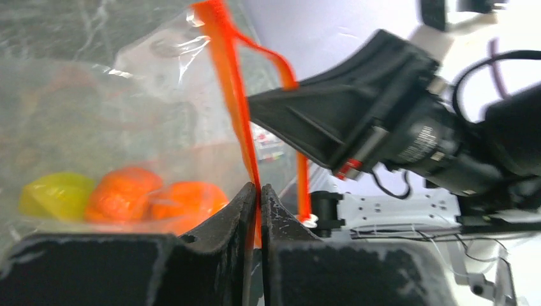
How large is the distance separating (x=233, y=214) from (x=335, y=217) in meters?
0.448

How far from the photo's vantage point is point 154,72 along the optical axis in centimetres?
45.3

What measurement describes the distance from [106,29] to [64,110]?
0.480 feet

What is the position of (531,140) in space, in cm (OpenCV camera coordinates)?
(16.5, -0.9, 17.2)

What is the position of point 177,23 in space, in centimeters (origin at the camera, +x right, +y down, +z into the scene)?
(-17.2, -24.6, 51.1)

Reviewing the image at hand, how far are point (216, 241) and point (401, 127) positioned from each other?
14.6 cm

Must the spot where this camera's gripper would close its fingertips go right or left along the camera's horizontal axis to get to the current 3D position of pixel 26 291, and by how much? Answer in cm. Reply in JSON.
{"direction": "left", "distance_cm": 2.1}

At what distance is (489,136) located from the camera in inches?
7.42

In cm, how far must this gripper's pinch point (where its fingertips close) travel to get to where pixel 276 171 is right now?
49.5

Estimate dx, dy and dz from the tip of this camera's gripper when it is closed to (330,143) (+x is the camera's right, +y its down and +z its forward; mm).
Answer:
(51, -26, 57)

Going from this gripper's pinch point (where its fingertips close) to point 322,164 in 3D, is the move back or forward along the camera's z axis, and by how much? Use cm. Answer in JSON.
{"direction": "forward", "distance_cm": 5.9}

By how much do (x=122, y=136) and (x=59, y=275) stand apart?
40.5 centimetres

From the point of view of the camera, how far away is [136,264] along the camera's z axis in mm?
32

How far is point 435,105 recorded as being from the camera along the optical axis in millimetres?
172

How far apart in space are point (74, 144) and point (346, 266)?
401 mm

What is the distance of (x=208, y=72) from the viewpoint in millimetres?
546

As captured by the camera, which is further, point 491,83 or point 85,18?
point 491,83

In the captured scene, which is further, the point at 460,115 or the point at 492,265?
the point at 492,265

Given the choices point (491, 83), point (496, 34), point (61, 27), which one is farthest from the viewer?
point (491, 83)

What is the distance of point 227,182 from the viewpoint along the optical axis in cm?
51.9

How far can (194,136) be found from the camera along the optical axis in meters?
0.487

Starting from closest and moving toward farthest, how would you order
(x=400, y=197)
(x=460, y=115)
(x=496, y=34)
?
(x=496, y=34)
(x=460, y=115)
(x=400, y=197)

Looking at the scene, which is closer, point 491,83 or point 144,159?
point 144,159

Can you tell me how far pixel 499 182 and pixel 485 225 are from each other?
275 millimetres

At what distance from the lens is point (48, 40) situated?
345 millimetres

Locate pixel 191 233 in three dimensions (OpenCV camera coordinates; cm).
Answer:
(-2.3, 2.3, 8.0)

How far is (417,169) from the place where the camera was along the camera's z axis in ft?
0.686
